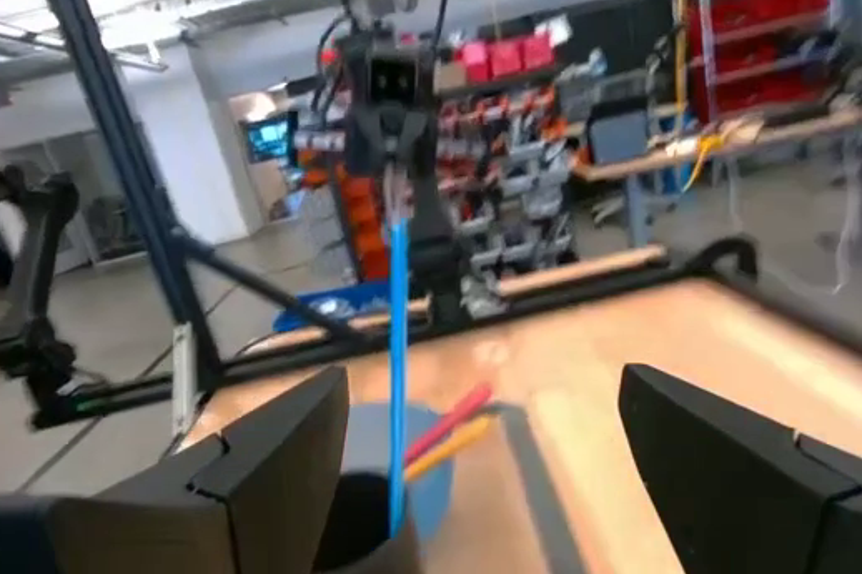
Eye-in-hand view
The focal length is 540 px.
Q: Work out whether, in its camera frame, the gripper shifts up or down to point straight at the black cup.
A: Down, in the image.
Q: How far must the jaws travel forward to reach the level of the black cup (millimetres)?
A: About 83 mm.
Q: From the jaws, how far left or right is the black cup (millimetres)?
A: 38 mm to the left, more or less.
